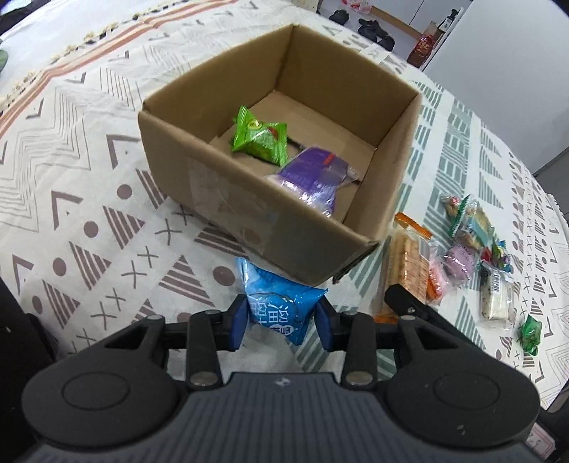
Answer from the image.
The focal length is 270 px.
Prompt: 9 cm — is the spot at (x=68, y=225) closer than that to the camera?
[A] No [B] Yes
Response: A

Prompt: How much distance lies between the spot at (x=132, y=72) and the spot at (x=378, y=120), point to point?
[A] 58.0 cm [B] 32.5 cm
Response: B

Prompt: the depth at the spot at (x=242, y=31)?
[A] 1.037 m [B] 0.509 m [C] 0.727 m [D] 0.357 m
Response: D

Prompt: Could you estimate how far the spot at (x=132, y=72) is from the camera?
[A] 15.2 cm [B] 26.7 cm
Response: B

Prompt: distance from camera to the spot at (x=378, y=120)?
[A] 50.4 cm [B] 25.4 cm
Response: B

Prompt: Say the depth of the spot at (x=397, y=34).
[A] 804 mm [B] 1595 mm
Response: B

